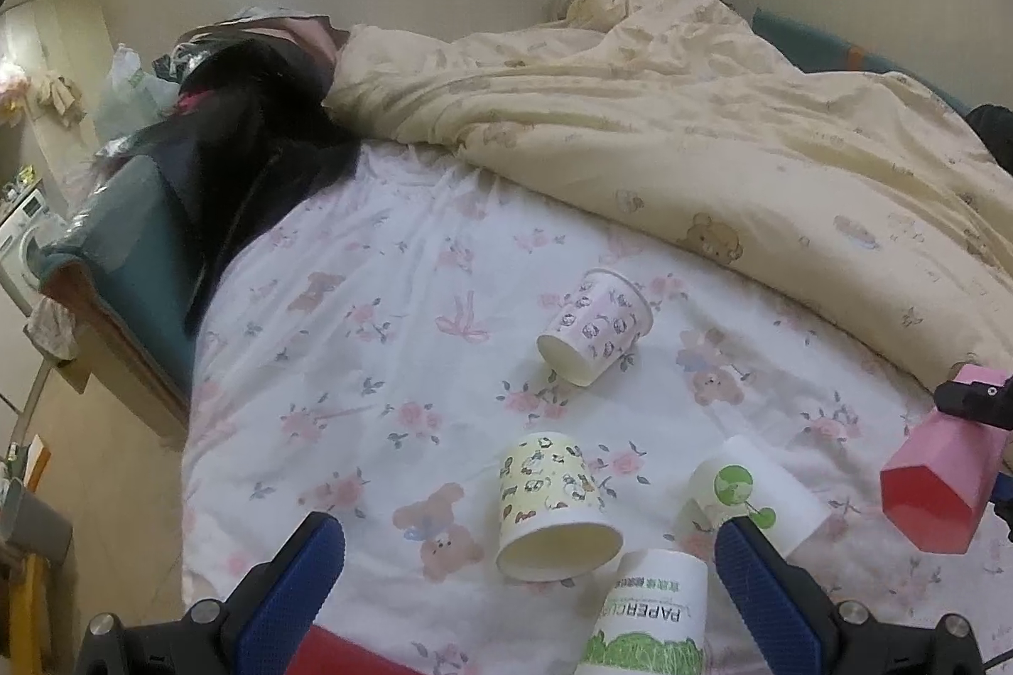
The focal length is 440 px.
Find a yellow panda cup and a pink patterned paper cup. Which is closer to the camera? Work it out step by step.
Yellow panda cup: pixel (551, 513), depth ≈ 21.0 cm
Pink patterned paper cup: pixel (597, 328), depth ≈ 30.3 cm
Comparison: 21.0 < 30.3
Answer: yellow panda cup
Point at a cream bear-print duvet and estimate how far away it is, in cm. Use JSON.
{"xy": [668, 115], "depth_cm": 50.2}
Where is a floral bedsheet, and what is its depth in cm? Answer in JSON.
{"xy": [384, 364], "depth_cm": 34.9}
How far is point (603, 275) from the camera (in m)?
0.319
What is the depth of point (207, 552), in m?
0.241
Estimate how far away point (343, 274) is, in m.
0.417
